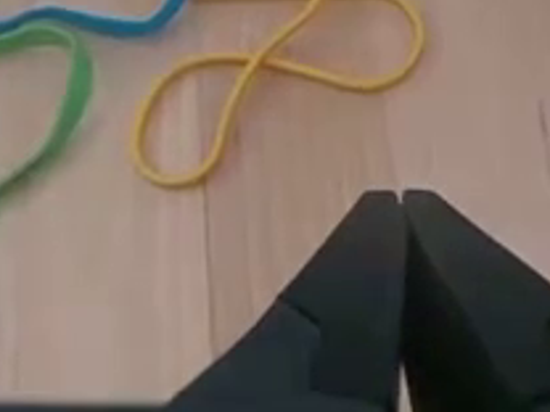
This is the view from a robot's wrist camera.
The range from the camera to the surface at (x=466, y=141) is 200 mm.
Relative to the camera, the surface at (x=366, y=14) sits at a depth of 217 mm.
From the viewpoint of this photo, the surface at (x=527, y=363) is 66 mm away.
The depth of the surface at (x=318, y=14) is 220 mm.
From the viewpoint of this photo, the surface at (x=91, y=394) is 199 mm away.
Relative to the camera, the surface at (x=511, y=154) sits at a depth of 196 mm.
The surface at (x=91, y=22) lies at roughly 233 mm from the camera.
